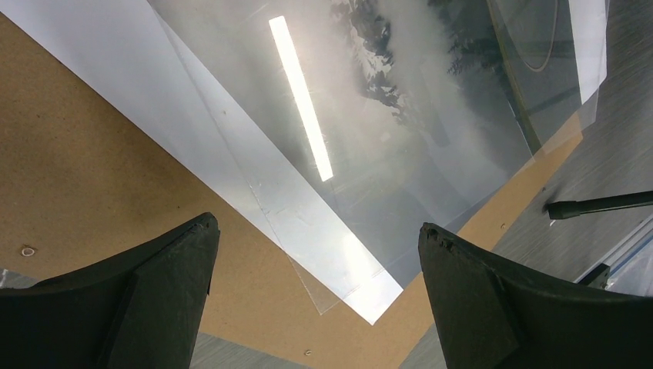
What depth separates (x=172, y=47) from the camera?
0.430ft

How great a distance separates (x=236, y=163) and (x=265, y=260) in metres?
0.06

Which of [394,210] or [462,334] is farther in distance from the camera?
[394,210]

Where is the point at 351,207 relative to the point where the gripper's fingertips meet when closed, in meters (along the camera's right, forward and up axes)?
(0.019, 0.059, 0.004)

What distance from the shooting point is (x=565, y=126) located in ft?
0.94

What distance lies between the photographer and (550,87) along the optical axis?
258mm

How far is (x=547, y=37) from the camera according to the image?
0.23 meters

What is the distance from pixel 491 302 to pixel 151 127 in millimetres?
139

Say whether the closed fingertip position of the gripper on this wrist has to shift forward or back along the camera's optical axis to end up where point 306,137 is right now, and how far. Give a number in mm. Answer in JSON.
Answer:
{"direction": "forward", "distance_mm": 26}

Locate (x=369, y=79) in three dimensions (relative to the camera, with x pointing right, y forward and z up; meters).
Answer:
(0.023, 0.180, 0.057)

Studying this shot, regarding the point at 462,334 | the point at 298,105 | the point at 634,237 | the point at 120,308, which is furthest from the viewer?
the point at 634,237

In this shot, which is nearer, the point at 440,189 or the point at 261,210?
the point at 261,210

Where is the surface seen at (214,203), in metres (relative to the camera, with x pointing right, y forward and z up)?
(-0.055, 0.165, -0.009)

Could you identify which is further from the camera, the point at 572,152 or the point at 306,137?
the point at 572,152

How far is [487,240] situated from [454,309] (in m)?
0.22

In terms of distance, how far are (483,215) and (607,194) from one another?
241 mm

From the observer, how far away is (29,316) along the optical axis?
5.3 centimetres

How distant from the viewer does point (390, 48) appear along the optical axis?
0.18m

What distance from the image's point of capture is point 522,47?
0.744 ft

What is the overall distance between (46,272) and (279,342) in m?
0.14

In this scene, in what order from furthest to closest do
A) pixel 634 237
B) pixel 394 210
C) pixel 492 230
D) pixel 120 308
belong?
pixel 634 237
pixel 492 230
pixel 394 210
pixel 120 308

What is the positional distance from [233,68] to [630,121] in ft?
1.40

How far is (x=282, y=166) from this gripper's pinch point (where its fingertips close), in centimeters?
4.3

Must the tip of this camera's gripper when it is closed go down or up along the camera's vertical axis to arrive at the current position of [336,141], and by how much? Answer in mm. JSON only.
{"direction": "up", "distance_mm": 42}

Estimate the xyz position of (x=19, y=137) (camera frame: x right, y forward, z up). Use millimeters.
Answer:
(-111, 120, 17)

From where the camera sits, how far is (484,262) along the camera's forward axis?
0.308 ft

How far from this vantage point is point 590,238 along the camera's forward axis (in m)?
0.43
